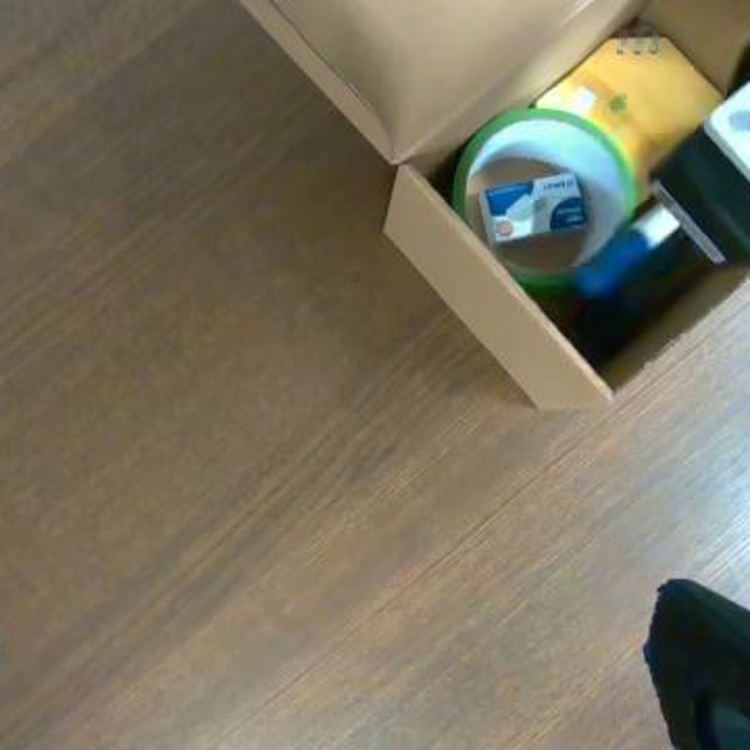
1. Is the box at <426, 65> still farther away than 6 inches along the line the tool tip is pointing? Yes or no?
yes
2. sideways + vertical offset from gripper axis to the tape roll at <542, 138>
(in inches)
right by 4.4 inches, then up by 1.1 inches
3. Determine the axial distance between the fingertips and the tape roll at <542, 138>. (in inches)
about 12.0 inches
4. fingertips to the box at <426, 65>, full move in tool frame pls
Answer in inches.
right by 1.6 inches, then up by 2.5 inches, then forward by 9.7 inches
